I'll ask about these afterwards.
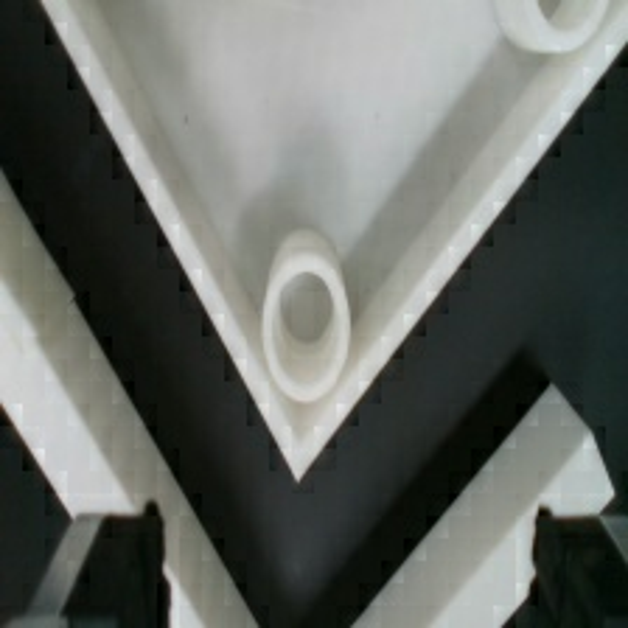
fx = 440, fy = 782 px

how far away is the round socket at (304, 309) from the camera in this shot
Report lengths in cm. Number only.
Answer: 18.8
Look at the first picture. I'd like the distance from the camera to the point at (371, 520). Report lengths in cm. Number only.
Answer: 20.6
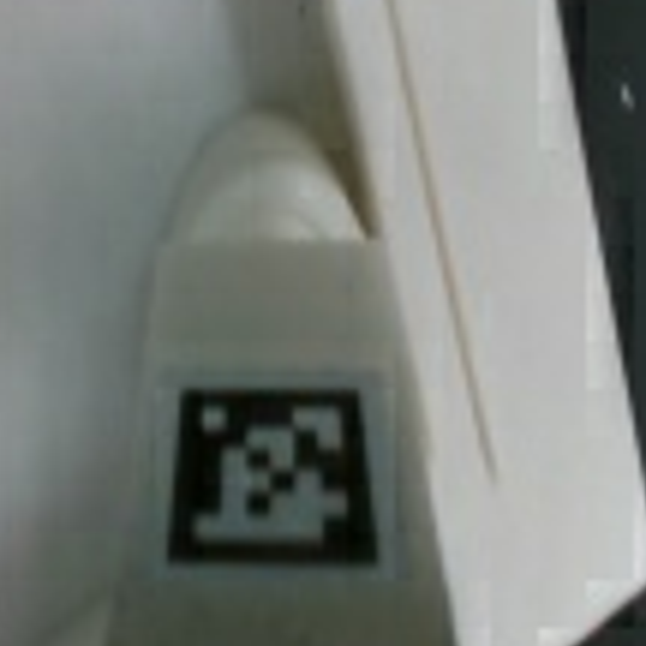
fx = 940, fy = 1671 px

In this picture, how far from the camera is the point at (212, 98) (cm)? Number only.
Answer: 15.7
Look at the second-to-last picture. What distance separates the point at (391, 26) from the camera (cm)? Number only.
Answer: 17.2
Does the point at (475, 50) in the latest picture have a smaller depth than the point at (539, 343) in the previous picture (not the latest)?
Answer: Yep
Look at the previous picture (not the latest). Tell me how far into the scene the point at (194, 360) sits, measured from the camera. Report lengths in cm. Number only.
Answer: 19.0
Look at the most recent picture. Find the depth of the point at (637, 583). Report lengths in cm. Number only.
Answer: 15.3
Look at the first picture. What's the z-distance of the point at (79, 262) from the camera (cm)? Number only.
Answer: 18.1
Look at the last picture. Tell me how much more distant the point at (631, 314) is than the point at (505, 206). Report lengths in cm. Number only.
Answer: 3.6
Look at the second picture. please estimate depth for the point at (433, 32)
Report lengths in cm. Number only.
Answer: 13.5
